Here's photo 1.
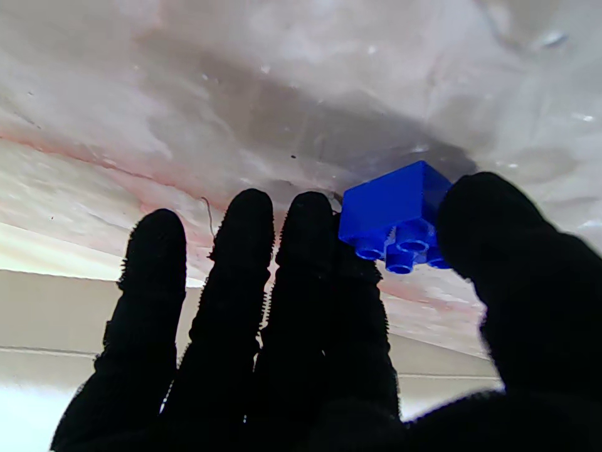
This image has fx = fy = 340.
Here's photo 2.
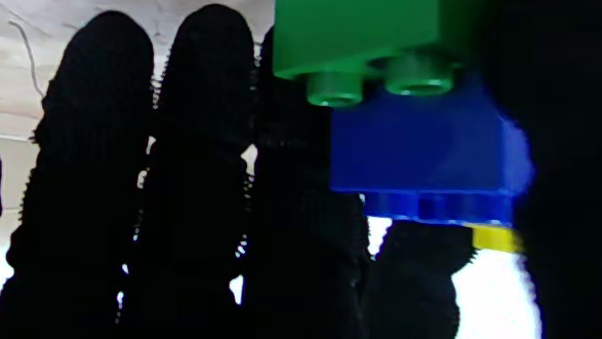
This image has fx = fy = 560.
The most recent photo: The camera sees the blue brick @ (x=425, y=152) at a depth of 99 millimeters.
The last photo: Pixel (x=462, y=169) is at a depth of 97 millimeters.
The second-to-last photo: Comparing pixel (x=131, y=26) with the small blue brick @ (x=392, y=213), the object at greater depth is the small blue brick @ (x=392, y=213).
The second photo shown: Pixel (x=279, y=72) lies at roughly 100 millimeters from the camera.
